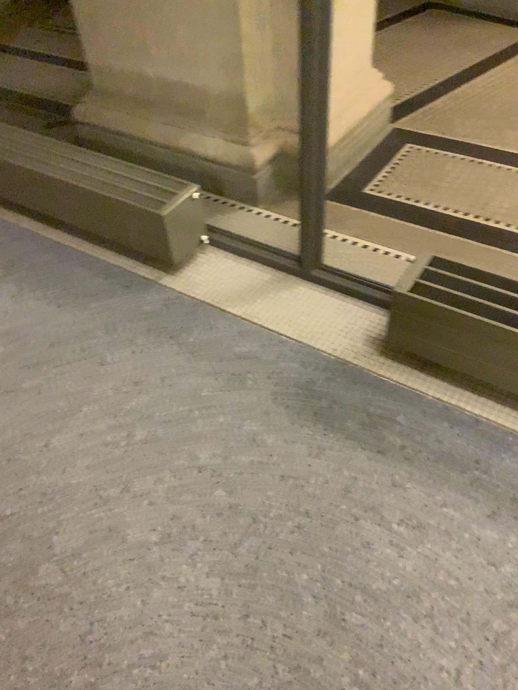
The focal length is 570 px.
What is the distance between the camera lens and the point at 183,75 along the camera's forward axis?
2.24 metres

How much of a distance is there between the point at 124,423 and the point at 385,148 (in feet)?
6.02

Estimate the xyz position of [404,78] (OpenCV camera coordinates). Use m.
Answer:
(0.81, -1.44, 3.16)

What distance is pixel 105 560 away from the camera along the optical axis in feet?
4.42

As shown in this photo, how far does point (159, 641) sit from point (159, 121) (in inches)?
78.6

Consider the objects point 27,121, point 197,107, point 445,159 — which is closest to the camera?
point 197,107

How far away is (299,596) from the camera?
4.16ft

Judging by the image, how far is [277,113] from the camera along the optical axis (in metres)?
2.14

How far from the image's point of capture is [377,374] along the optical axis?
5.55ft

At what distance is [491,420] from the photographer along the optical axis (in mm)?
1556

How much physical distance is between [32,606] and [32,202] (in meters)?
1.54

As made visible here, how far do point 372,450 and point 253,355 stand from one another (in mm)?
479

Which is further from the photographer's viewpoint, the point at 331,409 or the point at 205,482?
the point at 331,409

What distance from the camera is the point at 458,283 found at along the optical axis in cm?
155

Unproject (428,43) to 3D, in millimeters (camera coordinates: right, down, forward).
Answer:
(1056, -1819, 3521)

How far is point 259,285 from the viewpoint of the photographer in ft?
6.61

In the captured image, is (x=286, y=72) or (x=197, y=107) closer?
(x=286, y=72)

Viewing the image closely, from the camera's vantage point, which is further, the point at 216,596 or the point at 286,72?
the point at 286,72

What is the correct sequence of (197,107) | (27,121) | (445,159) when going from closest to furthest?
(197,107) → (445,159) → (27,121)

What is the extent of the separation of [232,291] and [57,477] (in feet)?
2.78

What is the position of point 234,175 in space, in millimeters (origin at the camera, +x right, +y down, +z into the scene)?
(-96, -678, 2377)

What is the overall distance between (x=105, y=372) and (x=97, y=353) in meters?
0.09

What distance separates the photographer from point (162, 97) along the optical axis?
2387mm
